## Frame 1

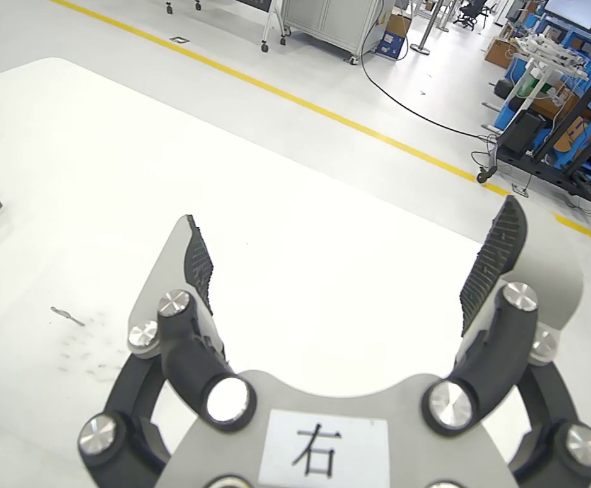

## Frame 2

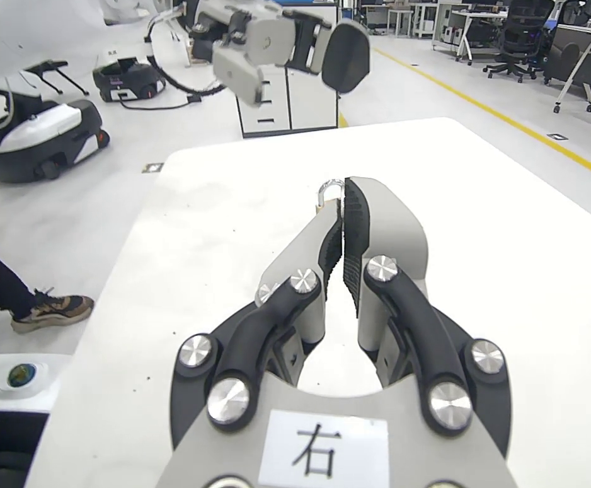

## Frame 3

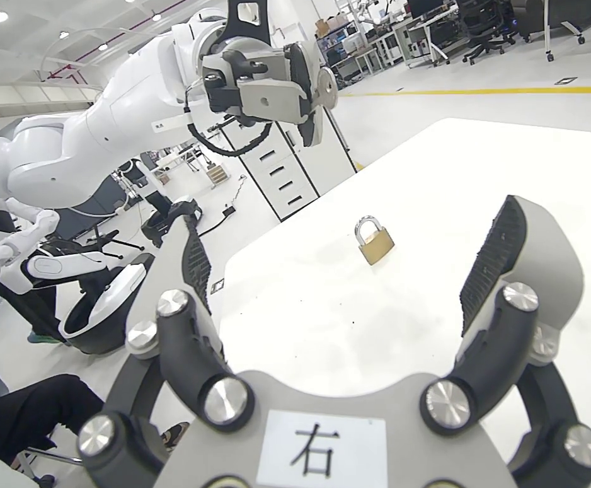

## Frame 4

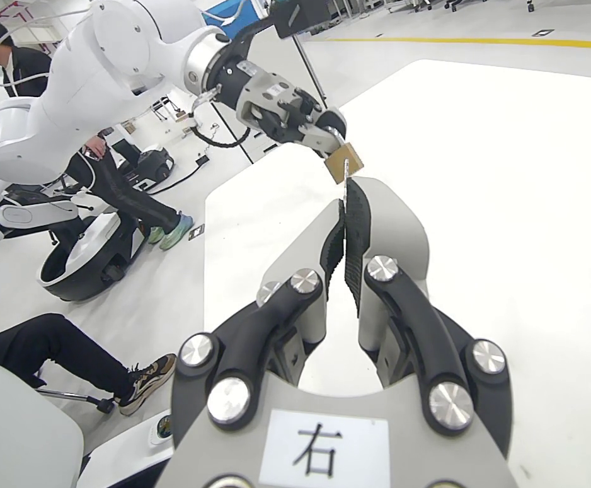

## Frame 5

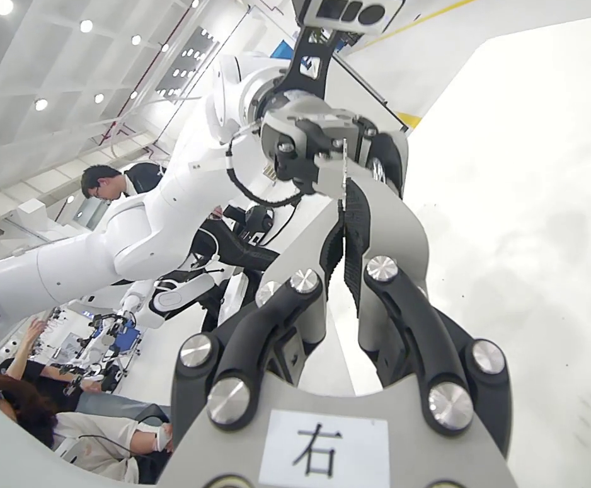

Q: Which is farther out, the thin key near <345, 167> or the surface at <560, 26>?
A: The surface at <560, 26>
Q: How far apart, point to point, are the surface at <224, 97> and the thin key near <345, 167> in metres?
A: 0.19 m
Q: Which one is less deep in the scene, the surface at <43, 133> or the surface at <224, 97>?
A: The surface at <224, 97>
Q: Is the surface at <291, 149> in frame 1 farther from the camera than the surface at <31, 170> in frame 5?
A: No
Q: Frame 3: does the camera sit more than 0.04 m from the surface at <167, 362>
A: Yes
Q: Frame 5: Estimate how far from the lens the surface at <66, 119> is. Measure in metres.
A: 5.23 m
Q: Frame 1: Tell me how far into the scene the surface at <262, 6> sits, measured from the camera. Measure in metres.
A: 2.59 m
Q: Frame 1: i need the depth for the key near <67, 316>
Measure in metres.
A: 0.32 m
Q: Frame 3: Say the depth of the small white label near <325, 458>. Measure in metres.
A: 0.05 m
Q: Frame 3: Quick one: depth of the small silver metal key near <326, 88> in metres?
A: 0.16 m
